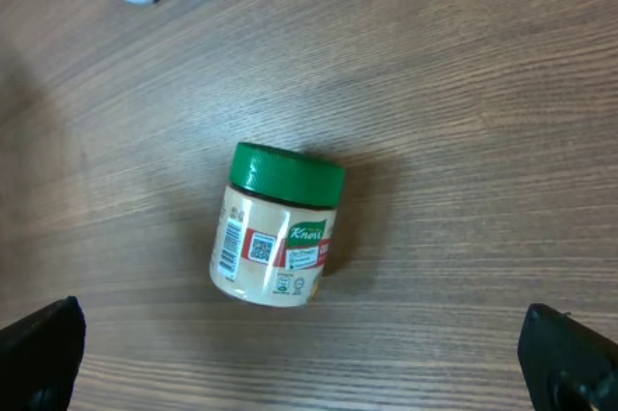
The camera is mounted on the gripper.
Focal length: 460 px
[request] What's the overall length of the round green lid? No need to be exact. Write numbers in words.
[reply] Six centimetres.
